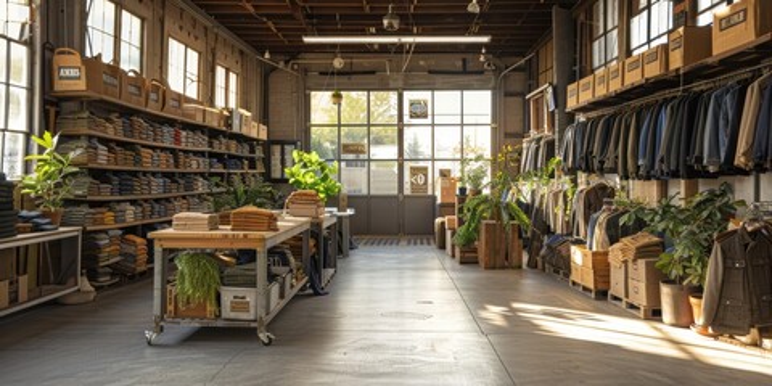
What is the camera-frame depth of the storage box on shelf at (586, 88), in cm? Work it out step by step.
Edges: (585, 76), (585, 102)
Actual size across the view ≈ 35.4 cm
Apparent size = 102 - 76 = 26 px
Focal length ≈ 680 px
Depth = focal length × actual size / apparent size = 680 × 35.4 / 26 = 925.8 cm
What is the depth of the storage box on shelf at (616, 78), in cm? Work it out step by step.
Edges: (615, 60), (615, 91)
Actual size across the view ≈ 37.9 cm
Apparent size = 91 - 60 = 31 px
Depth = focal length × actual size / apparent size = 680 × 37.9 / 31 = 831.4 cm
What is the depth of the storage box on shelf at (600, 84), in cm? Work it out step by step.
Edges: (600, 67), (600, 97)
Actual size across the view ≈ 38.2 cm
Apparent size = 97 - 67 = 30 px
Depth = focal length × actual size / apparent size = 680 × 38.2 / 30 = 865.9 cm
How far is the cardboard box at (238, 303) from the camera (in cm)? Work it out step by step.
Edges: (220, 303), (256, 303)
Actual size across the view ≈ 29.0 cm
Apparent size = 256 - 220 = 36 px
Depth = focal length × actual size / apparent size = 680 × 29.0 / 36 = 547.8 cm
